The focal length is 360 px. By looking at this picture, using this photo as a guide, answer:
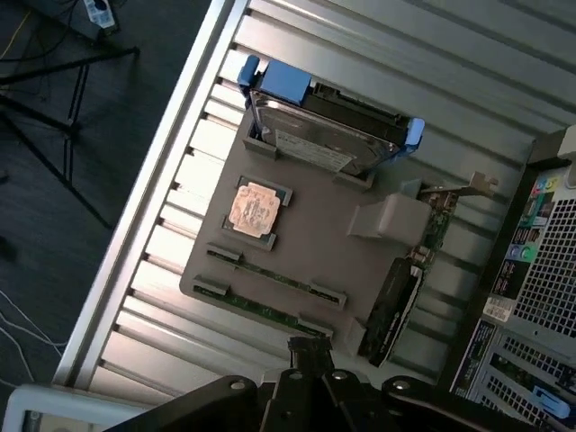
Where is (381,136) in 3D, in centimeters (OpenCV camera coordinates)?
(5.7, -5.1, 21.6)

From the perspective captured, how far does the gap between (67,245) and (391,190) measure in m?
1.19

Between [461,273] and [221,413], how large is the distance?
34.5cm

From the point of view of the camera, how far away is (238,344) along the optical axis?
36.7 centimetres

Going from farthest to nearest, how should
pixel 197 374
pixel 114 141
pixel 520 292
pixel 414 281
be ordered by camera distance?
1. pixel 114 141
2. pixel 197 374
3. pixel 520 292
4. pixel 414 281

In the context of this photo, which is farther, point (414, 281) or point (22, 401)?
point (22, 401)

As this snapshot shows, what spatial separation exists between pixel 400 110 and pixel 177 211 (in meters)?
0.26

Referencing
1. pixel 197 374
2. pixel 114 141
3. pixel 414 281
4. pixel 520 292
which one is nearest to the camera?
pixel 414 281

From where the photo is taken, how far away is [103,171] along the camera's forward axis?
118.6cm

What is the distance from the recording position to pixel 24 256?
1194mm

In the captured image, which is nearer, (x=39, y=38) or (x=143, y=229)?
(x=143, y=229)

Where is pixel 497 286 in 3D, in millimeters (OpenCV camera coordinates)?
(208, 65, 347)

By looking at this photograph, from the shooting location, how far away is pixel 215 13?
0.37 m

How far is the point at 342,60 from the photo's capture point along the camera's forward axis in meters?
0.37

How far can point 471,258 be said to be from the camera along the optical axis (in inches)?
14.63

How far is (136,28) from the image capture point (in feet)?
3.93

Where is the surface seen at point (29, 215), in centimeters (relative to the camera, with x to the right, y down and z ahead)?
(-87.8, -1.7, 119.4)

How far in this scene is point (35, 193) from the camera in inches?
46.98

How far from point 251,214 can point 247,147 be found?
0.219 ft

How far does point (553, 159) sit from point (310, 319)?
272 mm

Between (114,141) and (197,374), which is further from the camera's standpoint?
(114,141)

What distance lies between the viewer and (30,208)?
119.4cm

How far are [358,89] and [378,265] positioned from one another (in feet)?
0.61
